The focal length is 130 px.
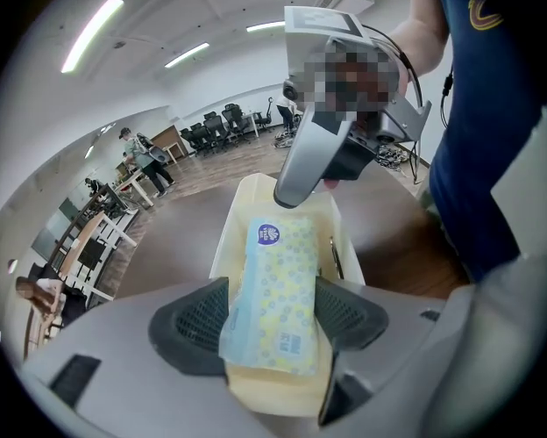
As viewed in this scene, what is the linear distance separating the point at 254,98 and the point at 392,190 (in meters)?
5.23

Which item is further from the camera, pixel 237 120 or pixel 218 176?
pixel 237 120

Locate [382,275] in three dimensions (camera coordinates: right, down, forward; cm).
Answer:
(15.5, 8.1, 14.9)

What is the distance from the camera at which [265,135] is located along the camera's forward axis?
3793 mm

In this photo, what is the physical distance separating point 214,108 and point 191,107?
0.83m

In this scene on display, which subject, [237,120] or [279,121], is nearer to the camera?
[237,120]

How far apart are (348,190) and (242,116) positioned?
4405 millimetres

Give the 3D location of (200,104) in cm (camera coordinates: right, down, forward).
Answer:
(-251.3, -389.6, 330.0)

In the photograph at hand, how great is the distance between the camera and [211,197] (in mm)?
390

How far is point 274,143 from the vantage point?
113.72 inches

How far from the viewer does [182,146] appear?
13.598 feet

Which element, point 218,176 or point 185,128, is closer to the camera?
point 218,176

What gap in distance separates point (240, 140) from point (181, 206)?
171.25 inches

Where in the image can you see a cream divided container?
(226,234)

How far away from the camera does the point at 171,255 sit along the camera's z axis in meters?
0.27

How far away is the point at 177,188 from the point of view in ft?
8.04

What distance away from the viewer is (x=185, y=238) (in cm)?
29.6

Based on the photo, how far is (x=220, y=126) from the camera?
9.742ft
